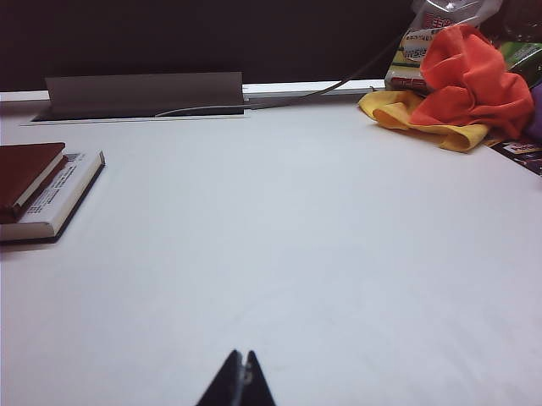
The left/right gap between the gripper fingers and the red book measures 26 centimeters to the left.
The gripper's remaining advance to be level with the red book is 30 centimeters.
